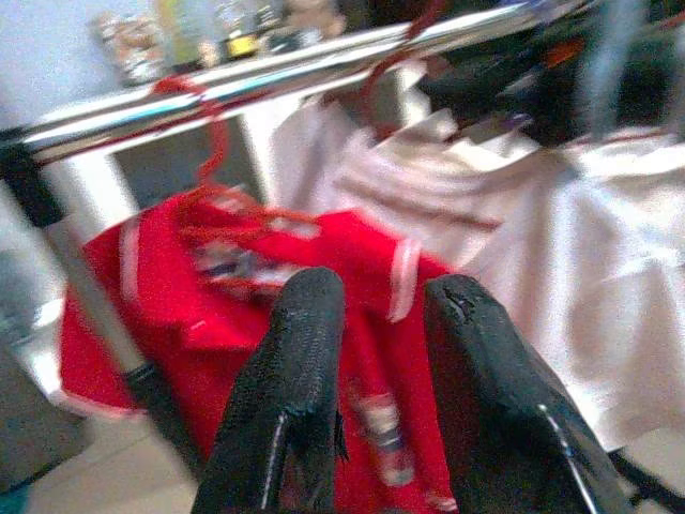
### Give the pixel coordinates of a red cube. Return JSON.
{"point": null}

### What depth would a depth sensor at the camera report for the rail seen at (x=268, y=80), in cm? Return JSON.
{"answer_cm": 28.6}

